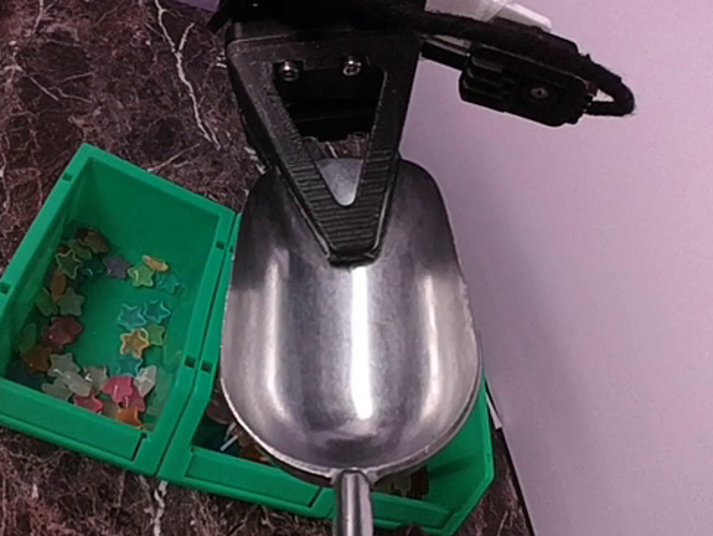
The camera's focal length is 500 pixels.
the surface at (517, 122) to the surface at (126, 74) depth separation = 11.9 cm
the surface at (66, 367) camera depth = 28.4 cm
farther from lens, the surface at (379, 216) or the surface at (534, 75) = the surface at (534, 75)
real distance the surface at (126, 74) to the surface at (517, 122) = 45.6 cm
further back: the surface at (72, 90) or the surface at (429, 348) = the surface at (72, 90)
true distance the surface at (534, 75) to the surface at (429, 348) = 11.7 cm
